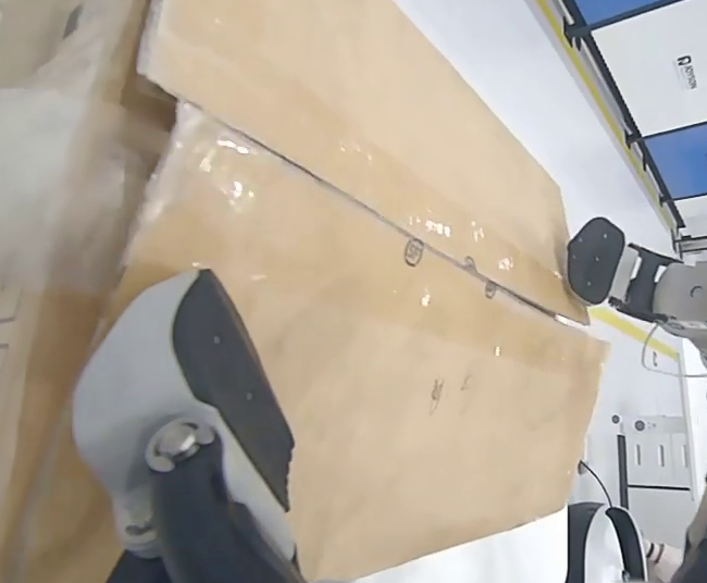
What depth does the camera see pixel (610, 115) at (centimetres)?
340.0 centimetres
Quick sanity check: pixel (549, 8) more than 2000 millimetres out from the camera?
Yes
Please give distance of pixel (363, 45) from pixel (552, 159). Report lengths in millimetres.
2604 millimetres
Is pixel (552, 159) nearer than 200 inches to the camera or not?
Yes
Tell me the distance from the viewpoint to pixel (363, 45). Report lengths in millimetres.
211 millimetres
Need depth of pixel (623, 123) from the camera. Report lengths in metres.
3.644 metres
